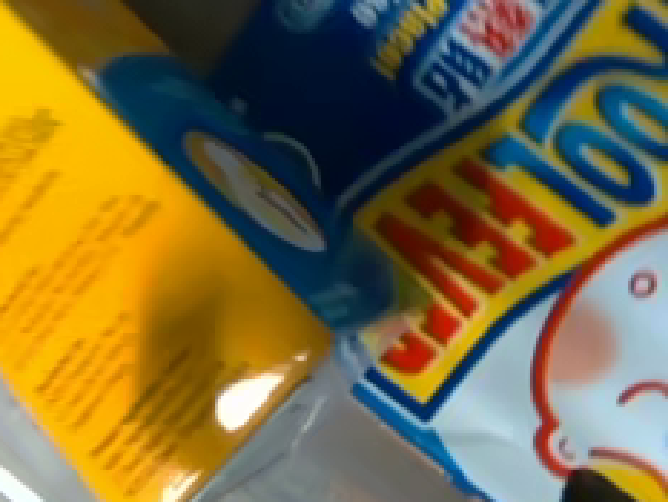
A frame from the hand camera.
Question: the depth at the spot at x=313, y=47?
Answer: 17.6 cm, roughly.

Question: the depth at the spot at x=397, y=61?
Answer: 17.5 cm, roughly.

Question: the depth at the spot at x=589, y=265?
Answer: 18.0 cm, roughly.

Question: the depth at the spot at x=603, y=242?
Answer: 17.9 cm, roughly.

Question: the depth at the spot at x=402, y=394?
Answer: 18.9 cm, roughly.

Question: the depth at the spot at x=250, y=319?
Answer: 12.3 cm, roughly.

